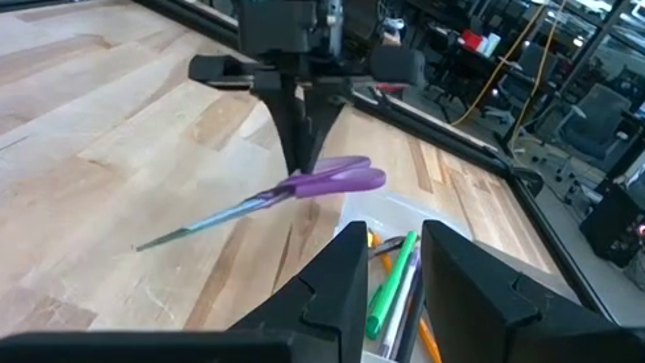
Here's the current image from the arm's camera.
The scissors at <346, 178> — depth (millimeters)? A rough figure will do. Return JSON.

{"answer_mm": 298}

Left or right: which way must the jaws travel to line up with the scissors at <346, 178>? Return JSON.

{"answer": "left"}

